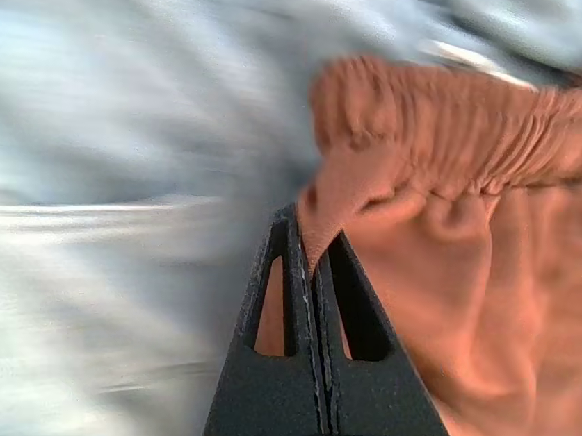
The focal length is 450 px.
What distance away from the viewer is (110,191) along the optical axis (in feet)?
0.62

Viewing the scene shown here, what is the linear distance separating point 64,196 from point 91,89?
0.145 ft

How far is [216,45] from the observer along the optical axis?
0.19 metres

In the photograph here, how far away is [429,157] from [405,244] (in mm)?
39

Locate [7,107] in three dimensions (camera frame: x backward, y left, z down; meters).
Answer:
(-0.156, 0.102, -0.040)

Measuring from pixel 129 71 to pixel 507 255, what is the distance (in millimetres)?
195

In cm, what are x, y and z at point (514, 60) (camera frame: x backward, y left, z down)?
(-25.6, -12.2, -8.7)

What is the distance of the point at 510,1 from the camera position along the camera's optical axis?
24.4 centimetres

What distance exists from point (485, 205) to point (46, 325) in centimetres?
21.1

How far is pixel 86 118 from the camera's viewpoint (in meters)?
0.18

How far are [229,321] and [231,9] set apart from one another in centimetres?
14.3

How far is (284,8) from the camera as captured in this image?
0.654 feet

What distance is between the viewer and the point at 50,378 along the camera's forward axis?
0.20 m

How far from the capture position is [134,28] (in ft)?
0.57

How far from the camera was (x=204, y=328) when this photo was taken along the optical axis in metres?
0.22

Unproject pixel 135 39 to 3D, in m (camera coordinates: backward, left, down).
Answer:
(-0.175, 0.062, -0.070)

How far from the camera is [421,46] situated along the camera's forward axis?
231mm

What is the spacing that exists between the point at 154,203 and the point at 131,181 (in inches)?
0.59
